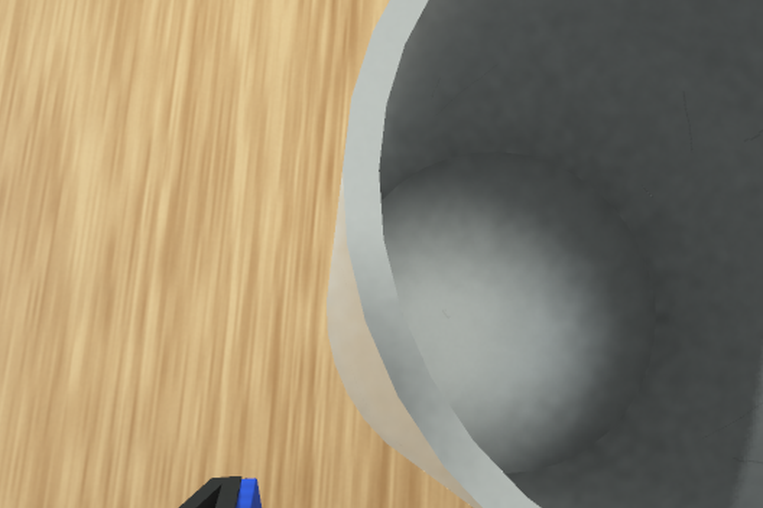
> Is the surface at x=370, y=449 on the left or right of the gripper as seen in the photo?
Left.
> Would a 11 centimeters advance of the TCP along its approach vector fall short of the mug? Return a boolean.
False
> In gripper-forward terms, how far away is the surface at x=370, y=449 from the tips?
4.4 centimeters.
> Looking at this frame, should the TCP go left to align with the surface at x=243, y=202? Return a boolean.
True
